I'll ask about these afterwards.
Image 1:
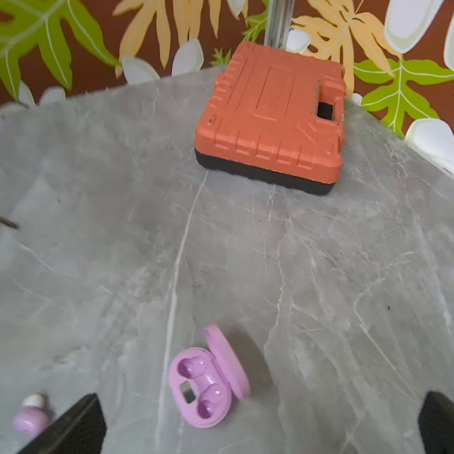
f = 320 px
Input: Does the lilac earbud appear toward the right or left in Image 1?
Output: left
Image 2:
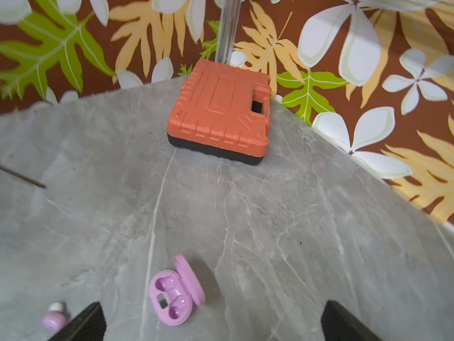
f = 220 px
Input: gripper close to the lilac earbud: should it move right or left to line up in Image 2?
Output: left
